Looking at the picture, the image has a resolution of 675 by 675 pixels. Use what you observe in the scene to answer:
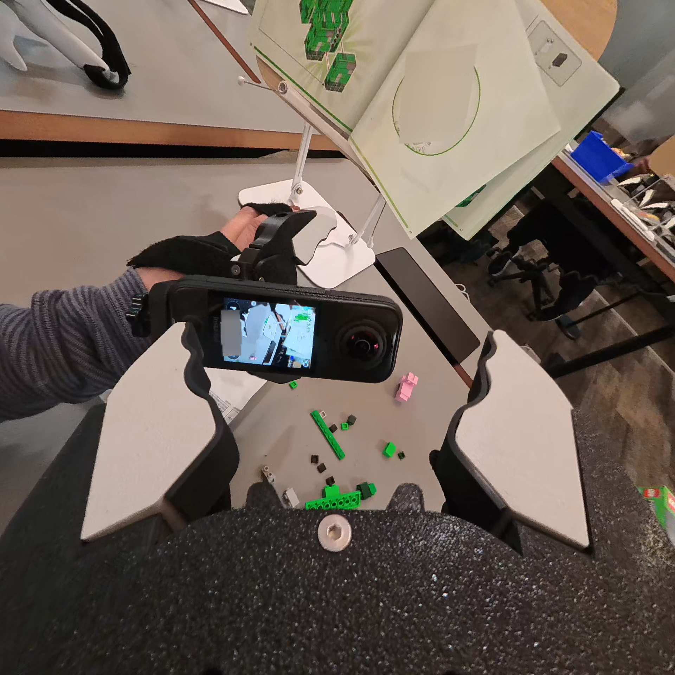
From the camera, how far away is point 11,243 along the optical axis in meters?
0.296

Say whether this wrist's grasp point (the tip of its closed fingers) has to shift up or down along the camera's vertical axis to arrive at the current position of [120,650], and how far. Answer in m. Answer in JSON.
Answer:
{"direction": "down", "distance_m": 0.051}

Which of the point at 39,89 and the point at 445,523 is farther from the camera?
the point at 39,89

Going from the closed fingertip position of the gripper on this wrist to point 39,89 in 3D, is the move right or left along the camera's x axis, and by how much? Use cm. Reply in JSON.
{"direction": "left", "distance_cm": 35.9}

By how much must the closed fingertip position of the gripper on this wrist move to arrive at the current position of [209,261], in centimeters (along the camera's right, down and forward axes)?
(-8.0, -3.7, 3.2)

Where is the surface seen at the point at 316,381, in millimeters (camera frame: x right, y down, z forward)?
(-28, 57, 369)

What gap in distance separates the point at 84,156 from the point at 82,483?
527mm

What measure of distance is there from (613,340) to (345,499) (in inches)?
136.47

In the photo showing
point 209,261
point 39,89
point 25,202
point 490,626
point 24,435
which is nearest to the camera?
point 490,626

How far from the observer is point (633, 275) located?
1192 mm

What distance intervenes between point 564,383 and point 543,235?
1.068m

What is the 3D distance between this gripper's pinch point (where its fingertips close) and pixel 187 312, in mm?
71

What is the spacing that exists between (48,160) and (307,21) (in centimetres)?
35.8

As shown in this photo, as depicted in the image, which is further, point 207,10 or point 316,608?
point 207,10

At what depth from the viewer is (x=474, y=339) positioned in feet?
1.817

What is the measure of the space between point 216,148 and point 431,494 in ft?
2.114

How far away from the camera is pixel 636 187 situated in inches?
58.79

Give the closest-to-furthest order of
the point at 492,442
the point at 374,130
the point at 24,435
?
the point at 492,442, the point at 24,435, the point at 374,130

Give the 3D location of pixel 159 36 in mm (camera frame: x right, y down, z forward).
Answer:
(-318, -539, 507)

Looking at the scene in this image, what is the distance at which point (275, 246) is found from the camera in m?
0.174

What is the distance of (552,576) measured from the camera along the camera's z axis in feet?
0.157

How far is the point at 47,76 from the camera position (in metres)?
0.356

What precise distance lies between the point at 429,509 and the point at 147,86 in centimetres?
72.0

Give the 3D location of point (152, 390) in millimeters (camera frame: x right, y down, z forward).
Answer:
(-54, 15, 83)

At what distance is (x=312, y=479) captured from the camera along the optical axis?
31.1 centimetres

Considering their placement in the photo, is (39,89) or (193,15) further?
(193,15)

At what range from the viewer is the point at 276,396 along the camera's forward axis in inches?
13.28
